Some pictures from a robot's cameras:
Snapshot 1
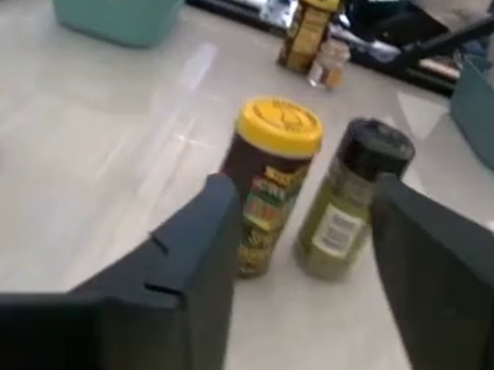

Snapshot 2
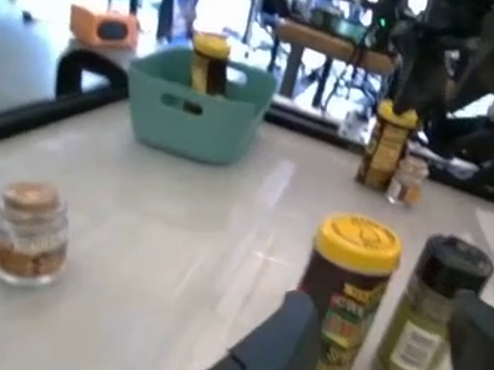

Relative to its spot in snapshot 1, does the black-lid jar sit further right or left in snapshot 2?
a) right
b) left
a

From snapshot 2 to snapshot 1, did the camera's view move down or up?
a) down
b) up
a

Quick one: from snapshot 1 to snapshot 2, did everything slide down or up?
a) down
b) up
a

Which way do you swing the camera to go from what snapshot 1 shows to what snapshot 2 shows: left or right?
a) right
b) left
b

